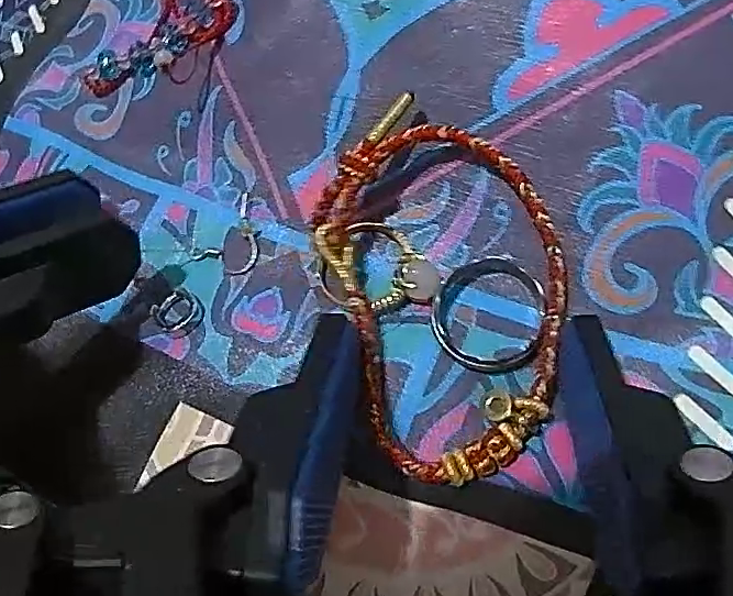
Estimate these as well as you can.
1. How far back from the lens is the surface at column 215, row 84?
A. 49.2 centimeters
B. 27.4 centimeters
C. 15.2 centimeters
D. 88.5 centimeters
C.
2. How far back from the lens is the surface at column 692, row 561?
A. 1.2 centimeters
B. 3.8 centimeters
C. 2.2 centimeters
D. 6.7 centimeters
D.
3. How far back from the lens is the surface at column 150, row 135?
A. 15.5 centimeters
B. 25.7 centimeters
A.
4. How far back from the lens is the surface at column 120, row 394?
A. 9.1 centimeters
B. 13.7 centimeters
B.
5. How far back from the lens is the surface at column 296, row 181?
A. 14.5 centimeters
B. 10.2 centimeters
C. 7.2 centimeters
A.
